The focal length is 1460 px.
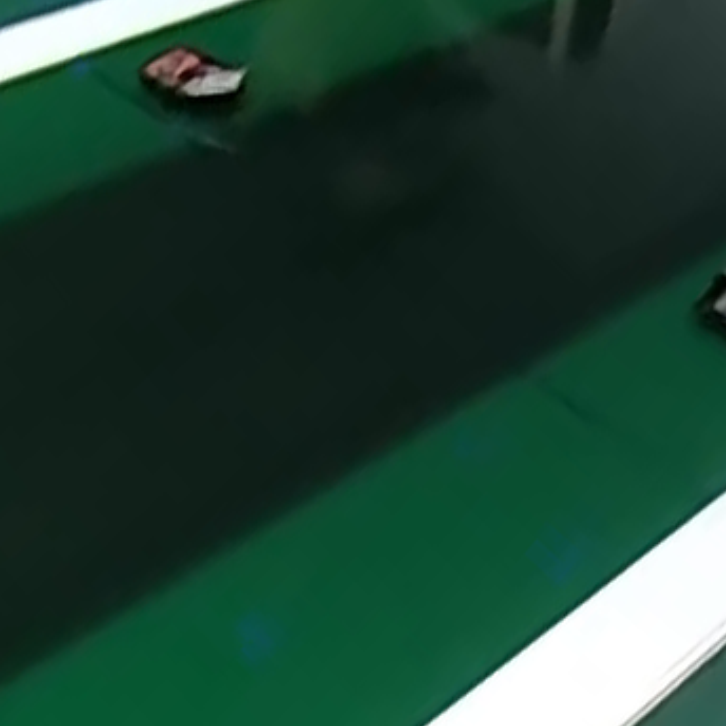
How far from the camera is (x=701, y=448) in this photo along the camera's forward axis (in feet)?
2.219

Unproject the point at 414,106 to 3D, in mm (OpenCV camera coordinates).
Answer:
(51, -250, 1423)

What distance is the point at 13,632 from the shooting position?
1.284 m

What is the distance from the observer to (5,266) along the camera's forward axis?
1192mm

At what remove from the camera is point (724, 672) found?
1.533ft

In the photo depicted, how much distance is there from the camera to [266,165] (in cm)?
150.3

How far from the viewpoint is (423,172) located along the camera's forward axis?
4.859 ft

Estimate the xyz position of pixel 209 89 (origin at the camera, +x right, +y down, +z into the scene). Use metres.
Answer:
(-0.073, -0.131, 0.702)

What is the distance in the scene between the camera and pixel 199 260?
122.3 cm

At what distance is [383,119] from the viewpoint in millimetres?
1443

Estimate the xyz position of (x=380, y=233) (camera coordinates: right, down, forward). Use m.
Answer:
(0.019, -0.137, 1.545)

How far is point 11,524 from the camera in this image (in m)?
1.257
